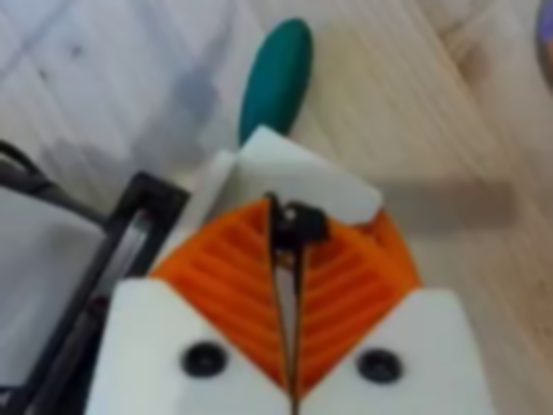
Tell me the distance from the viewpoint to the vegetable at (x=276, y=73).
Looks like 14.4 inches.

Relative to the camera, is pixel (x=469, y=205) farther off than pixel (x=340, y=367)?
yes

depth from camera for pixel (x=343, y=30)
Approximately 15.4 inches.

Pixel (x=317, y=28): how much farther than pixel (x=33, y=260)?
That's about 8.2 inches.

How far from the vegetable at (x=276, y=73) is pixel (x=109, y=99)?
Somewhere around 4.4 inches.

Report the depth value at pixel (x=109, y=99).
Looks like 15.8 inches.

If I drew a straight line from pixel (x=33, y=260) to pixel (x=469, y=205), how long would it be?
About 11.0 inches.

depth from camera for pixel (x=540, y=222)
Maybe 15.2 inches.

